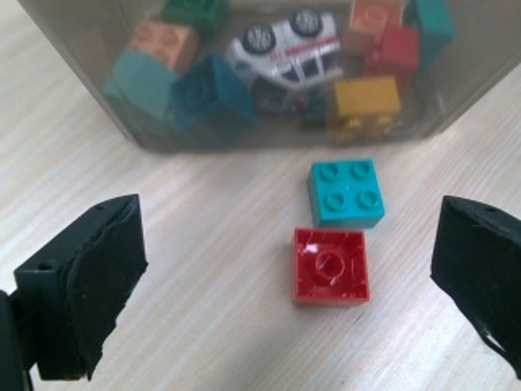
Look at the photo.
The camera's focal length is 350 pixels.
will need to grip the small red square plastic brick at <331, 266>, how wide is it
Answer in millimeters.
32 millimeters.

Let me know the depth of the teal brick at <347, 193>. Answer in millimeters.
175 millimeters.

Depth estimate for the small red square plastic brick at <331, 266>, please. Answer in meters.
0.161 meters.

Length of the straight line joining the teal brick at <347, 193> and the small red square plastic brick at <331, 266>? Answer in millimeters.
38 millimeters.

